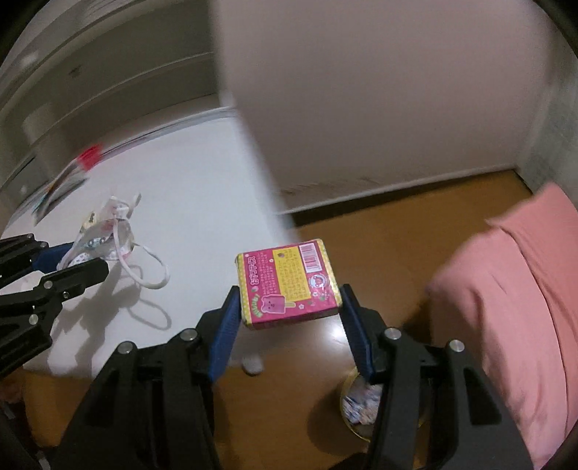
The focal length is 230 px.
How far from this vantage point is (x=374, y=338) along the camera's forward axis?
0.07 metres

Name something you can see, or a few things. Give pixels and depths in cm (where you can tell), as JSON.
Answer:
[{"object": "small white scrap", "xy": [252, 364], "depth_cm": 66.0}, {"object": "round bin", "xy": [358, 404], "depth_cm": 52.1}, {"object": "pink cushion", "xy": [510, 308]}]

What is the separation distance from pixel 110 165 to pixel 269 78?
1.583 ft

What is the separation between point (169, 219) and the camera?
20.2 centimetres

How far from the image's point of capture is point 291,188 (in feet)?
2.93

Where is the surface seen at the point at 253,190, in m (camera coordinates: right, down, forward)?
(-0.036, -0.045, 0.221)

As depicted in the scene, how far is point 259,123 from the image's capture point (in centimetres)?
64.4

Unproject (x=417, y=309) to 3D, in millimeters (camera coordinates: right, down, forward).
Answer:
(517, 299, 771)

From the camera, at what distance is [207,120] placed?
0.35 metres

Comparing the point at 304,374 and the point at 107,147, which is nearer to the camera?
the point at 107,147

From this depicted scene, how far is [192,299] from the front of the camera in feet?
0.49

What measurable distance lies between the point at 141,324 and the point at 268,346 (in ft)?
0.33

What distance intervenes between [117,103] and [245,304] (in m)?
0.63

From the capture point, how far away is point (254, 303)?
106mm

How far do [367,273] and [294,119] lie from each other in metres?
0.66

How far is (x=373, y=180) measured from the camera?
3.295 ft

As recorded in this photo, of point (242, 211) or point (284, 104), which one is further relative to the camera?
point (284, 104)

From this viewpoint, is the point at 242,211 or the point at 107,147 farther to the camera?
the point at 107,147
